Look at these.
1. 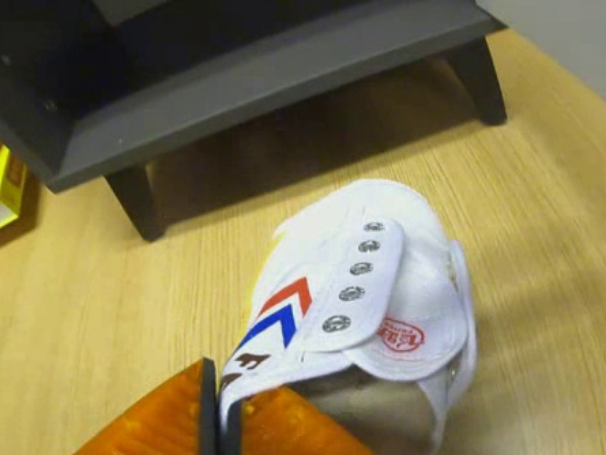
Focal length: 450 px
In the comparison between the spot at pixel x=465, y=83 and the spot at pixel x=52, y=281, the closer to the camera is the spot at pixel x=465, y=83.
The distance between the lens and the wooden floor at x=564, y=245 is 282 millimetres.
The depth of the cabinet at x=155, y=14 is 452 millimetres.
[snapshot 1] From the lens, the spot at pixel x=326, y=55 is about 296 millimetres away.
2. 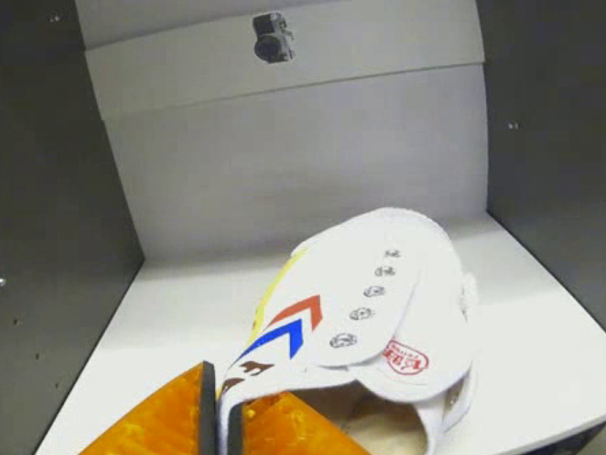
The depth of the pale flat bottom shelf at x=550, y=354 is 234 millimetres.
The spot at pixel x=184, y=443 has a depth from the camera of 95 millimetres.
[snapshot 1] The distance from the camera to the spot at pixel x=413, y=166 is 360 millimetres.
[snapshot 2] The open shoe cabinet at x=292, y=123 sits 393 millimetres from the camera.
